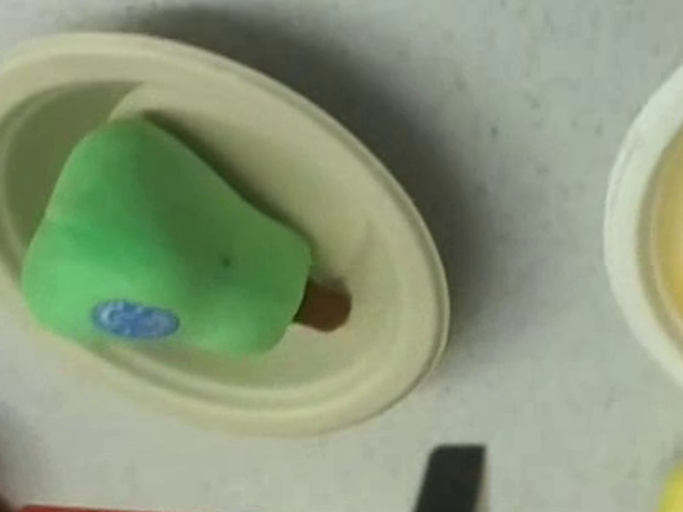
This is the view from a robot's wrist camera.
the green toy fruit seen at 166,249 ↔ the spot at 111,156 distance: 3.3 cm
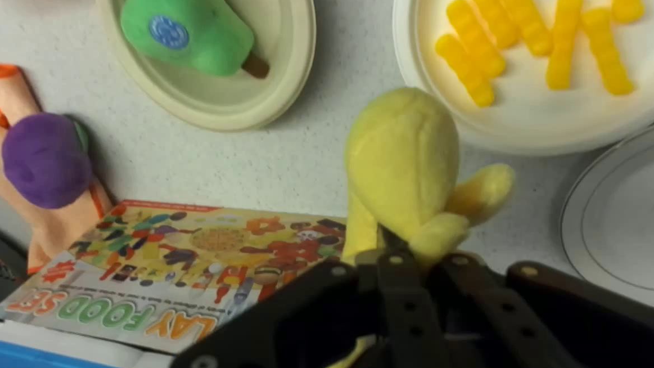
the green toy fruit seen at 187,34 ↔ the spot at 340,355 distance: 21.8 cm
